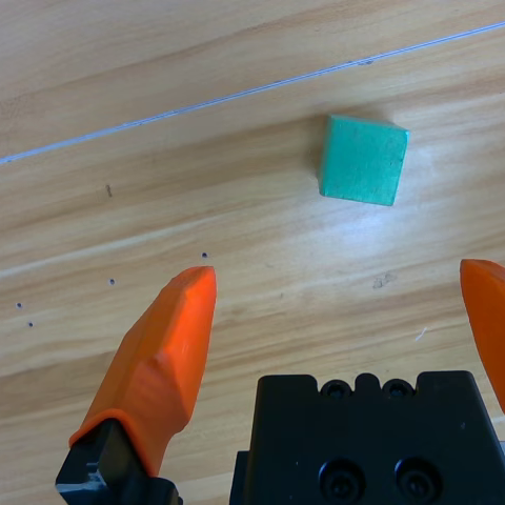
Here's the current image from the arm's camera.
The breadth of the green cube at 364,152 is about 4 cm.
